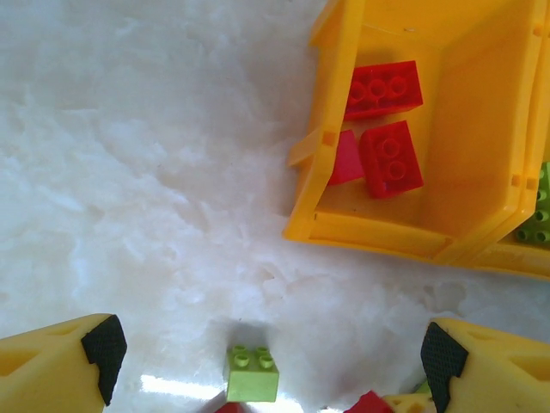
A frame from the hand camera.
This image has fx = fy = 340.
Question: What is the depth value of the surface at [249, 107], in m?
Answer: 0.240

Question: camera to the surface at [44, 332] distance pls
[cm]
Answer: 7.9

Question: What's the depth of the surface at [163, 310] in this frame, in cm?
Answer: 22.9

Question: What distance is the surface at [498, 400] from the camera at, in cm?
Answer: 6.5

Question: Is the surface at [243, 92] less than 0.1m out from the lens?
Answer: no

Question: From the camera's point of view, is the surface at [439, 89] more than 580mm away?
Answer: no

